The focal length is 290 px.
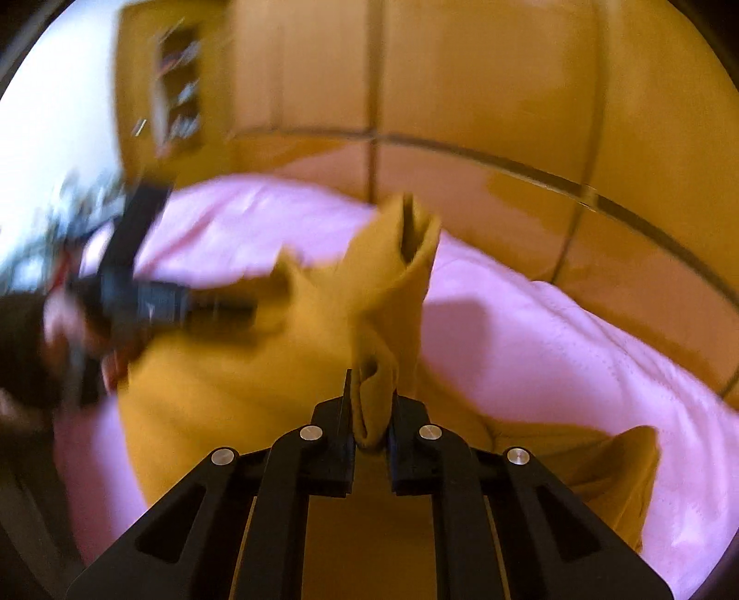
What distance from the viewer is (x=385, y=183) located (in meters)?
0.512

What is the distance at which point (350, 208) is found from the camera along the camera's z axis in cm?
48.6

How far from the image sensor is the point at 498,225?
0.386 meters

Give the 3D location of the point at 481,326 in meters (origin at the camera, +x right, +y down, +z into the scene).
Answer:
(0.110, 0.018, 0.262)

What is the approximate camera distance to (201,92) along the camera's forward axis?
4.953ft

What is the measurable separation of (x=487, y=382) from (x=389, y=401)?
16.3 centimetres

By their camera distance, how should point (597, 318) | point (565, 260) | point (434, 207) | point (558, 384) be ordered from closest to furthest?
point (558, 384) < point (597, 318) < point (565, 260) < point (434, 207)

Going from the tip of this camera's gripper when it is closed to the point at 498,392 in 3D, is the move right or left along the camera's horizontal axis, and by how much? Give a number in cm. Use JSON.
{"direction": "right", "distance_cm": 10.5}

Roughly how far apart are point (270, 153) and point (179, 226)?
446mm

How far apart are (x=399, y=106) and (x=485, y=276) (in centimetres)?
32.5

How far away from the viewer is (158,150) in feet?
4.963

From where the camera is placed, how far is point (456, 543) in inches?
1.51

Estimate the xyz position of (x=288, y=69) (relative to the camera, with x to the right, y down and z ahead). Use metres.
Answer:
(-0.203, -0.608, 0.513)

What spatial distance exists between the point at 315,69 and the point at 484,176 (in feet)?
1.500

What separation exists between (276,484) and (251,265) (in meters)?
0.356

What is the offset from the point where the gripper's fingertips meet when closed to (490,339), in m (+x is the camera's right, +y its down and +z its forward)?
(0.113, -0.007, 0.121)

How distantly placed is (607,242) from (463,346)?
9.98 inches

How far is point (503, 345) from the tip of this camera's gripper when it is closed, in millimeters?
169

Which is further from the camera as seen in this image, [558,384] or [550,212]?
[550,212]

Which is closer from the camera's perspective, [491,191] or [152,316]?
[152,316]

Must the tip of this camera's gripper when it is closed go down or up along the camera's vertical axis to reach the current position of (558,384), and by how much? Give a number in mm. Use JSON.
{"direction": "down", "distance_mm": 33}

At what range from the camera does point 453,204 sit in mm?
429

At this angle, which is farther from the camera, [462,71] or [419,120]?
[419,120]

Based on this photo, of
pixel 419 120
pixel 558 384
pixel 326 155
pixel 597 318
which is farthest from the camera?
pixel 326 155

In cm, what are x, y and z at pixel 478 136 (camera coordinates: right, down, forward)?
(15.7, -24.5, 33.1)

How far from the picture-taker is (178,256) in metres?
0.393

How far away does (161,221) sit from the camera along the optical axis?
0.492 meters
